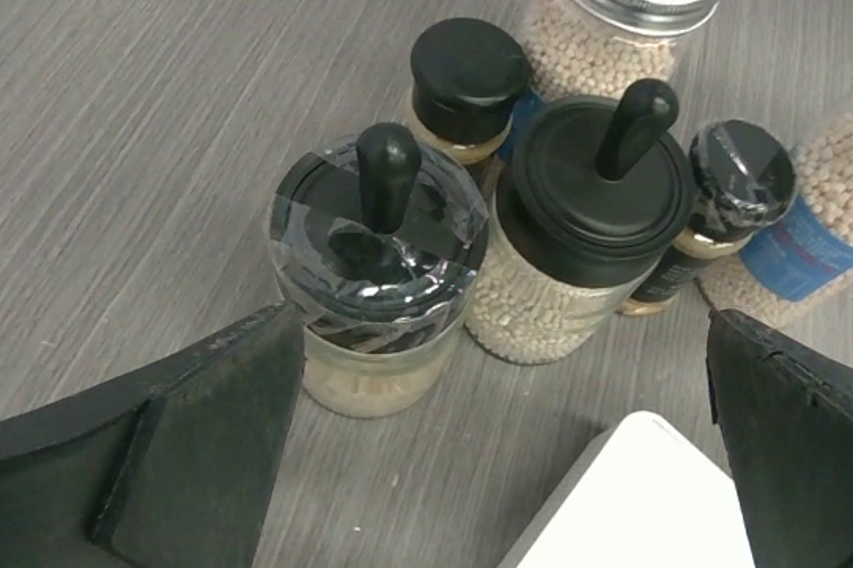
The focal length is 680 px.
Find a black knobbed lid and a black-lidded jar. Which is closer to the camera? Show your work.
Black knobbed lid: at (595, 192), depth ≈ 21.1 cm
Black-lidded jar: at (378, 219), depth ≈ 17.9 cm
Compare the depths: 17.9 < 21.1
Closer to the camera: black-lidded jar
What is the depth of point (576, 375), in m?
0.30
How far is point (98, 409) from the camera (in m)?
0.09
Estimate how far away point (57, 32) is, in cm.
31.9
